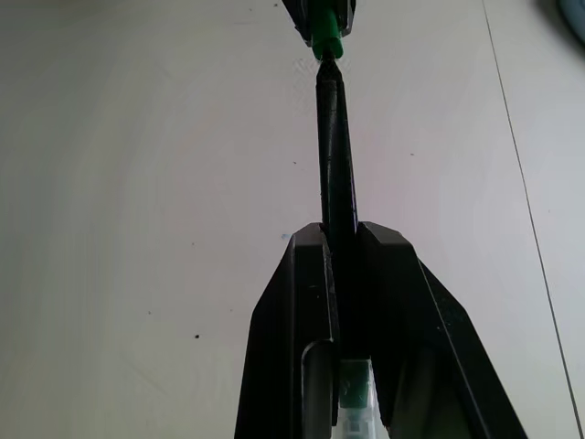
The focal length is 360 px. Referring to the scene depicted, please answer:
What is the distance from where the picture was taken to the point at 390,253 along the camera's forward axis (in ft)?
0.241

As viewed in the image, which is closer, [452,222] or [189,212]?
[189,212]

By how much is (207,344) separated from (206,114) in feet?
0.438

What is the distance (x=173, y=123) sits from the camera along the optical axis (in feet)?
0.690

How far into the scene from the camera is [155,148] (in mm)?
200

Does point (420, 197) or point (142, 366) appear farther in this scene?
point (420, 197)

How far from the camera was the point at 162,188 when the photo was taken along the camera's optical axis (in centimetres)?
19.1

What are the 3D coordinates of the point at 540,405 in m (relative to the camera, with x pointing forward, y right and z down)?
(0.217, 0.154, 0.114)

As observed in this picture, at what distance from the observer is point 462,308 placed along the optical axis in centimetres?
6.6

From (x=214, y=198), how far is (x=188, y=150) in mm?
33

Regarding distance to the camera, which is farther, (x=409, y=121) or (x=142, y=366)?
(x=409, y=121)

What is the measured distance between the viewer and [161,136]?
204 millimetres

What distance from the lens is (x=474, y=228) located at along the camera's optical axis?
0.259m

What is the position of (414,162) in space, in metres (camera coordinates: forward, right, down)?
(0.265, 0.093, -0.042)

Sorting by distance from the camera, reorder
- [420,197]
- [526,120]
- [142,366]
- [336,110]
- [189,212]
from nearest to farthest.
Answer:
[336,110] → [142,366] → [189,212] → [420,197] → [526,120]

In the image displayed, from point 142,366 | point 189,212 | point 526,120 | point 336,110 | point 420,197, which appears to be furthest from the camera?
point 526,120

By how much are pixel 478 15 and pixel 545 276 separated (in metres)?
0.300

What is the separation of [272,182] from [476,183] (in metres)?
0.169

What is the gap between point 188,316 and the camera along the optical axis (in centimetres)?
17.1

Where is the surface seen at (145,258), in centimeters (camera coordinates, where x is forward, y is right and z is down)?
(17.5, -6.9, 1.9)

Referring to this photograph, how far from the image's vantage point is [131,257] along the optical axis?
17.2 centimetres

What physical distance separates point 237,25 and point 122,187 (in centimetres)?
15.4

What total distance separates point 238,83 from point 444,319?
21.4cm
